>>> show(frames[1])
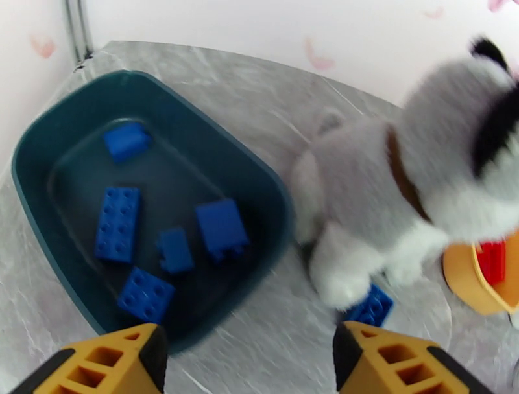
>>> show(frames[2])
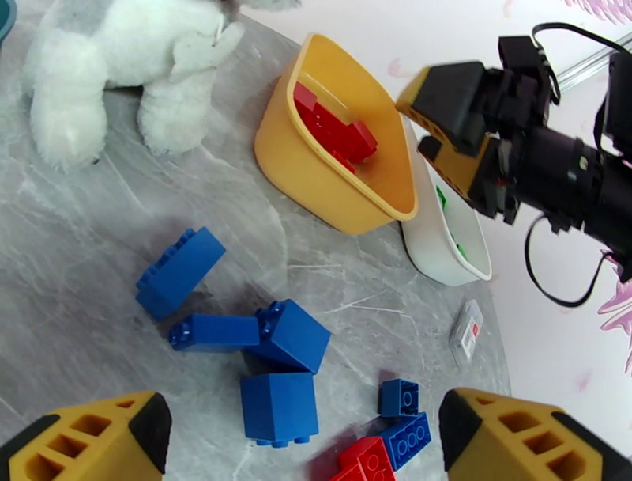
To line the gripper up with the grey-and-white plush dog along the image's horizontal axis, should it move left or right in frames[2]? left
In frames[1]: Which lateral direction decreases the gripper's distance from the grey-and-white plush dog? right
